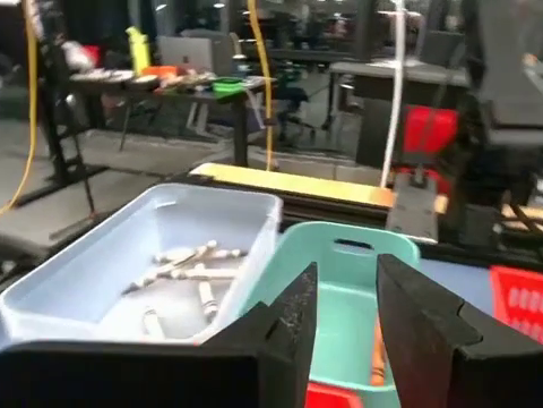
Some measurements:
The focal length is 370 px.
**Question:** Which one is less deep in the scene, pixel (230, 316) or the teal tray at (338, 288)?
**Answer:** pixel (230, 316)

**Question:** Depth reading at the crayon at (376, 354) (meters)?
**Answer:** 0.247

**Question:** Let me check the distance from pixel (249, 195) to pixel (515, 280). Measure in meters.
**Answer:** 0.227

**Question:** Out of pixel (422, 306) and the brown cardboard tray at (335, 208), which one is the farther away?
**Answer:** not in frame

